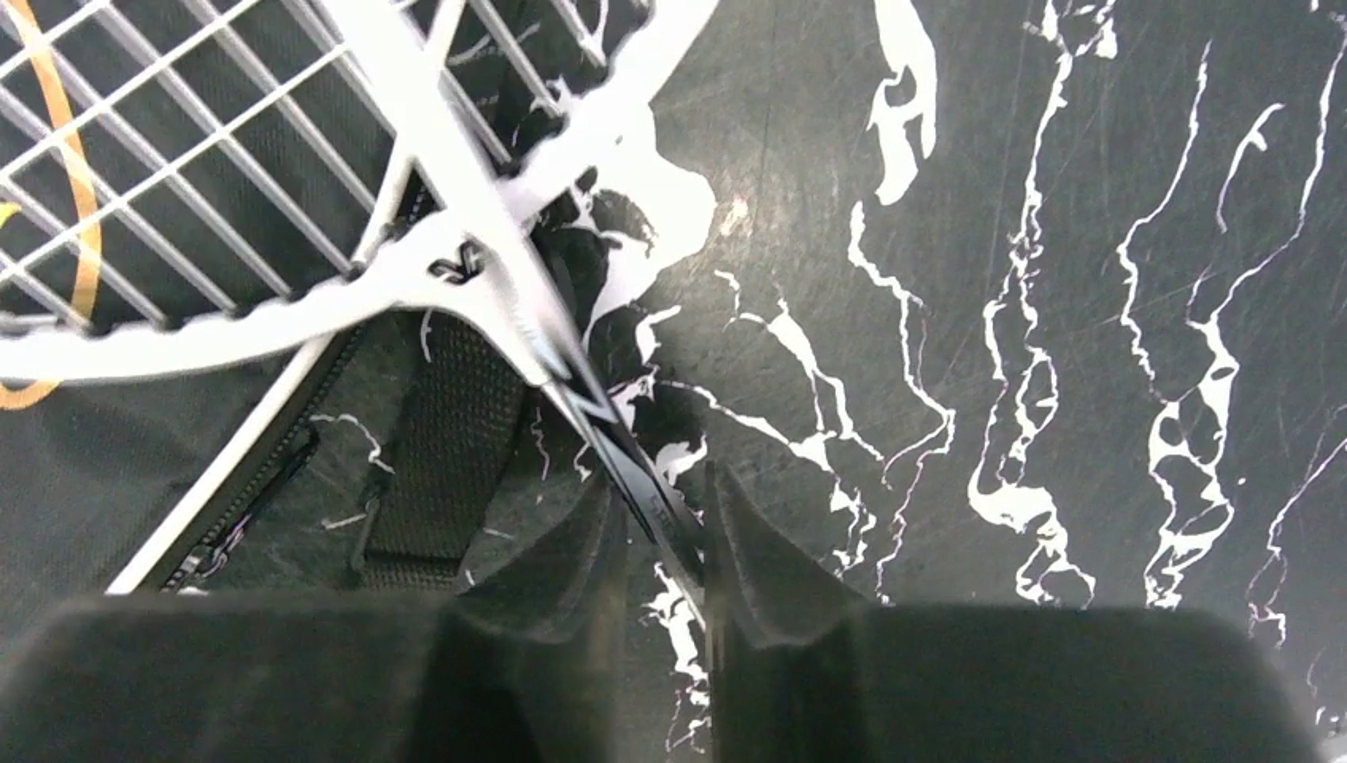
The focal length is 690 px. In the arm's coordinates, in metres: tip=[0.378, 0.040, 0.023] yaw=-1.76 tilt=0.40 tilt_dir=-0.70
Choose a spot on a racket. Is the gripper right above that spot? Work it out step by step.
Racket: at (456, 266)
Spot straight below the gripper: (658, 454)
Error right in the picture ≈ -0.036 m
Error up in the picture ≈ 0.051 m
Picture right, in the arm's axes = (cos(yaw), sin(yaw)) = (cos(-1.76), sin(-1.76)) = (-0.188, -0.982)
Picture up, in the arm's axes = (-sin(yaw), cos(yaw)) = (0.982, -0.188)
Move = error right × picture right + error up × picture up = -0.036 × (-0.188, -0.982) + 0.051 × (0.982, -0.188) = (0.057, 0.026) m
Target = tip + move = (0.378, 0.040) + (0.057, 0.026) = (0.435, 0.066) m
Length of the move = √(0.057² + 0.026²) = 0.063 m
Lined up (within 0.02 m)? 0.063 ≥ 0.02, so no
